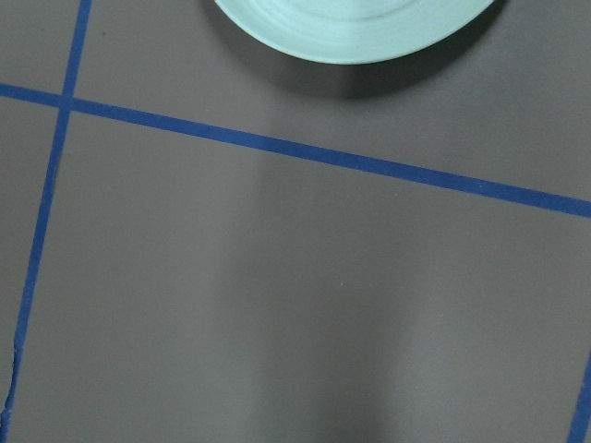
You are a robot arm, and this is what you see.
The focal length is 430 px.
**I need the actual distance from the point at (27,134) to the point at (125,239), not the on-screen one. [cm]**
11.9 cm

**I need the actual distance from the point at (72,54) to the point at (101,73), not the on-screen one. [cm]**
2.9 cm

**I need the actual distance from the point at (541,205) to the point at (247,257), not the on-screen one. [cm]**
20.4 cm

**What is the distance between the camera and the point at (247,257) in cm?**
31.4 cm

